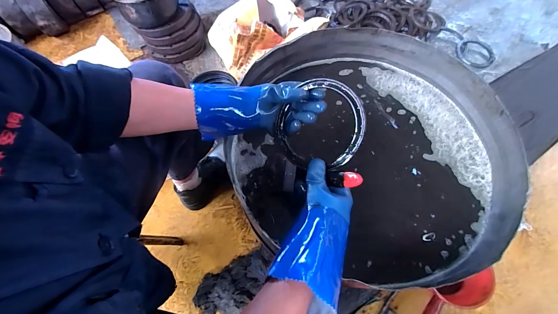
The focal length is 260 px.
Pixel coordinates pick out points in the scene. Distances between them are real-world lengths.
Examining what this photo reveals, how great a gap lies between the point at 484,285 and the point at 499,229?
0.993ft

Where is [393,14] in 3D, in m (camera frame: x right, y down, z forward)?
(0.440, -0.548, 0.989)

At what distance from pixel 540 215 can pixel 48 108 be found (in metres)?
1.134

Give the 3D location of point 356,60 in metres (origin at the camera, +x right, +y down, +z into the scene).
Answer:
(0.198, -0.247, 0.655)

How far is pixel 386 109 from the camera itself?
23.39 inches

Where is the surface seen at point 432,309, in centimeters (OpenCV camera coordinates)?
(36.4, 36.3, 61.1)

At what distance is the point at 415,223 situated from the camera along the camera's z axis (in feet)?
1.587

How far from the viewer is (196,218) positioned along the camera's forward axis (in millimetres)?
790

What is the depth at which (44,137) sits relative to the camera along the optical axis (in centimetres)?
23.8

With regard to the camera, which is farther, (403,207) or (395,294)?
(395,294)

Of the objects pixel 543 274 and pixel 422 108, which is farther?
pixel 543 274

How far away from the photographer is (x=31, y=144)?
0.231 metres

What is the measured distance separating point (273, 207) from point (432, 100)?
446 millimetres

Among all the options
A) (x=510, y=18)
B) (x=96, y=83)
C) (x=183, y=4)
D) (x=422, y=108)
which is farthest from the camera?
(x=510, y=18)

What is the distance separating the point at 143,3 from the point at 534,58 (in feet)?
4.539

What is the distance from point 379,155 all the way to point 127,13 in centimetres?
89.7

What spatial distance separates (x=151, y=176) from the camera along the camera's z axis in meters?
0.499

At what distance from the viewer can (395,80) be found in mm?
632

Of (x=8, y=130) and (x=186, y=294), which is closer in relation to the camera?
(x=8, y=130)

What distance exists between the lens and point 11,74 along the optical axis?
23.0 centimetres

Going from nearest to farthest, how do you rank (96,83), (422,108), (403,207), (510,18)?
(96,83)
(403,207)
(422,108)
(510,18)

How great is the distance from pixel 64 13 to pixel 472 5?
67.67 inches

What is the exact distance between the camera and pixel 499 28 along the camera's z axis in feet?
3.375
